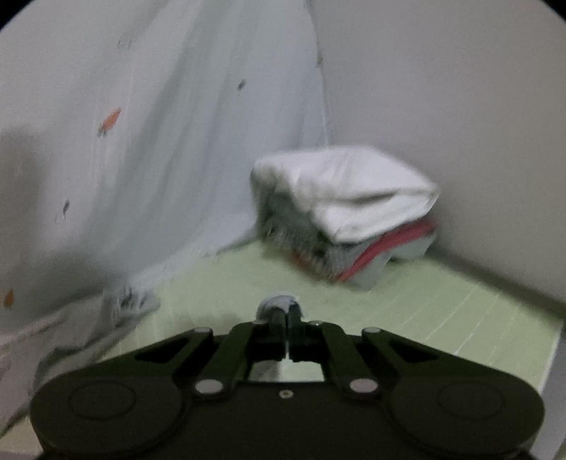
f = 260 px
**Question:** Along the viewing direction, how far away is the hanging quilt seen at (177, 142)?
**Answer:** Roughly 49.5 cm

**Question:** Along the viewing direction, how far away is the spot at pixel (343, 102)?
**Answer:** Roughly 61.2 cm

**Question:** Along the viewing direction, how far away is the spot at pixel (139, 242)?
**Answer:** Roughly 50.9 cm

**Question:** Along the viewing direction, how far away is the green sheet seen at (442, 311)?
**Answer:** Roughly 34.8 cm

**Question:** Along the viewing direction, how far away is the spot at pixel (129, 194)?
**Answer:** Roughly 46.6 cm

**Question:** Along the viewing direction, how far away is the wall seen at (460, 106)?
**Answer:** Roughly 36.4 cm

